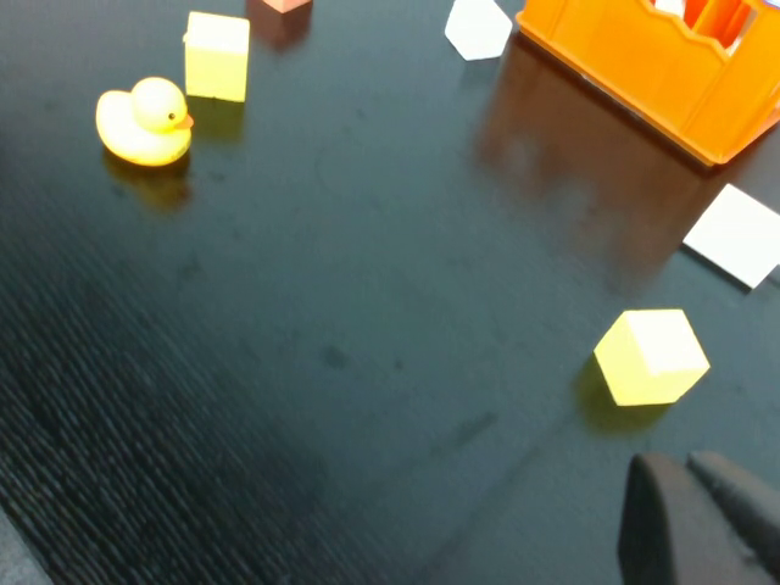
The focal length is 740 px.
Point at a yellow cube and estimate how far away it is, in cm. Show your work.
Pixel: (651, 358)
Endpoints: (606, 378), (693, 334)
Apparent size = √((693 − 606)² + (378 − 334)²) = 97 px
Actual size ≈ 4.8 cm
Distance from the camera = focal length × actual size ÷ apparent size = 740 × 4.8 ÷ 97 = 36.6 cm
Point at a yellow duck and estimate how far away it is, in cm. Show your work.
Pixel: (144, 124)
Endpoints: (103, 140), (187, 111)
Apparent size = √((187 − 103)² + (140 − 111)²) = 89 px
Actual size ≈ 4.7 cm
Distance from the camera = focal length × actual size ÷ apparent size = 740 × 4.7 ÷ 89 = 39.1 cm
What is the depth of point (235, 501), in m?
0.308
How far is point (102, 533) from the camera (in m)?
0.289
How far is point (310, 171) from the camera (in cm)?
43.7
